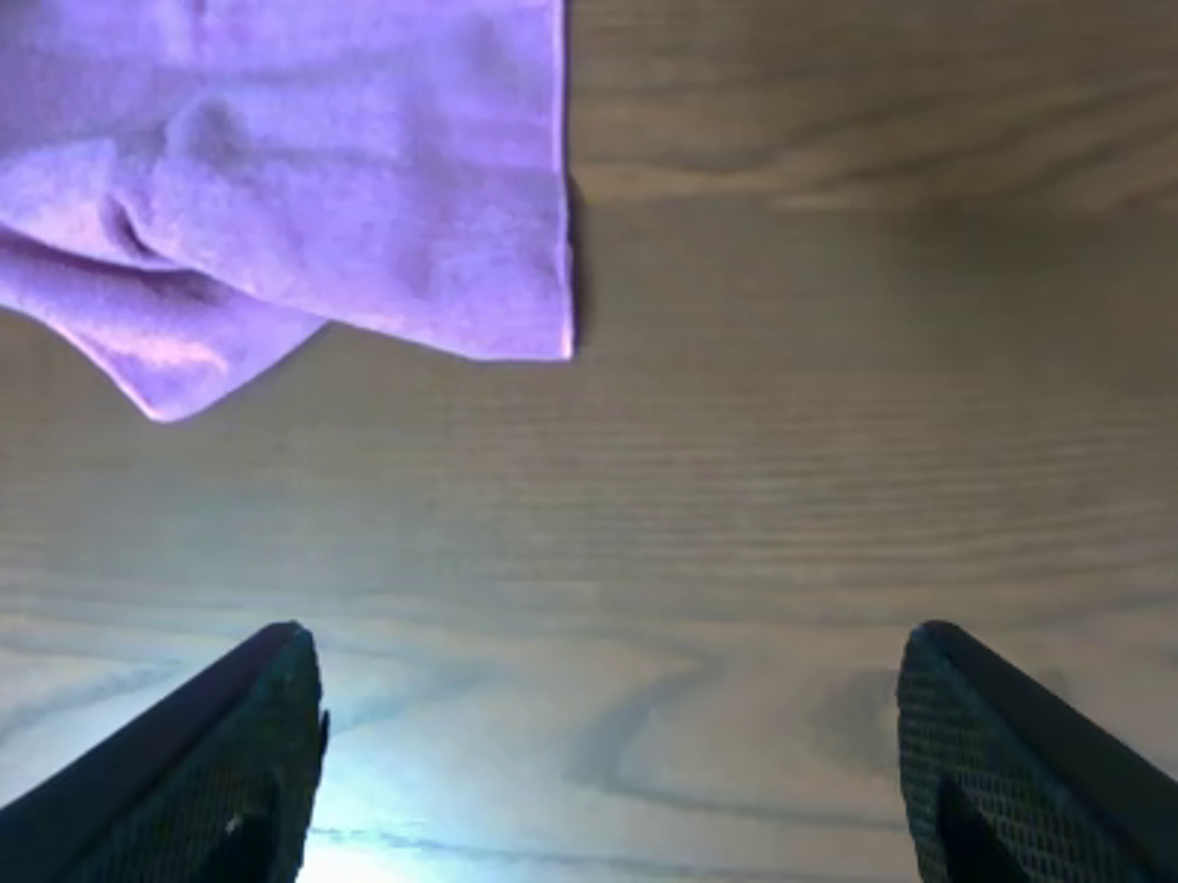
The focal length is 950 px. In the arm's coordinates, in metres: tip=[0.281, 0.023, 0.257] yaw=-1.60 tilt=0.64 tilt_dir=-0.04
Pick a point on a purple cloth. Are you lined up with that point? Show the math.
Purple cloth: at (235, 109)
Spot straight below the gripper: (595, 594)
Offset right in the image ≈ -0.136 m
Offset up in the image ≈ 0.177 m
Image right, in the arm's axes = (cos(yaw), sin(yaw)) = (cos(-1.60), sin(-1.60)) = (-0.029, -1.000)
Image up, in the arm's axes = (-sin(yaw), cos(yaw)) = (1.000, -0.029)
Move = offset right × image right + offset up × image up = -0.136 × (-0.029, -1.000) + 0.177 × (1.000, -0.029) = (0.181, 0.131) m
Target = tip + move = (0.281, 0.023) + (0.181, 0.131) = (0.462, 0.154) m
Distance to move = √(0.181² + 0.131²) = 0.223 m
Lined up (within 0.02 m)? 0.223 ≥ 0.02, so no
